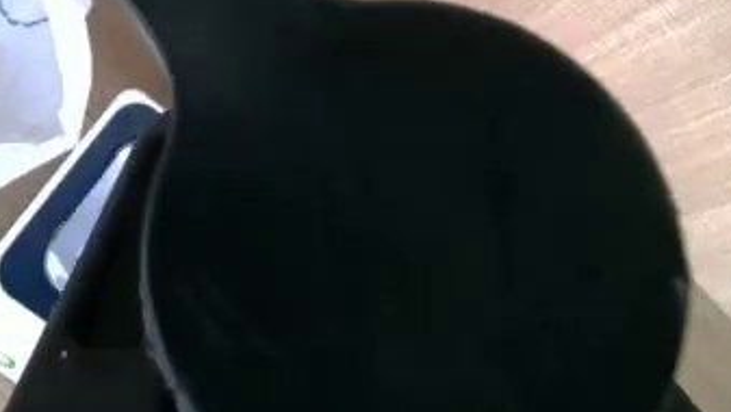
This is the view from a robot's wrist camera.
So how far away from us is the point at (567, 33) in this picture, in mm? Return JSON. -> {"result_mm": 434}
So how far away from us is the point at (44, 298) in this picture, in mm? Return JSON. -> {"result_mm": 235}
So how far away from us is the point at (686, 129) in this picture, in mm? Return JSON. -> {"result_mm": 444}
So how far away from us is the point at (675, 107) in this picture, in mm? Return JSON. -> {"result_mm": 436}
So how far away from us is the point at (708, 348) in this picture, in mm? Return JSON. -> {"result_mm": 539}
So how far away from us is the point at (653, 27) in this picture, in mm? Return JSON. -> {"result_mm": 409}
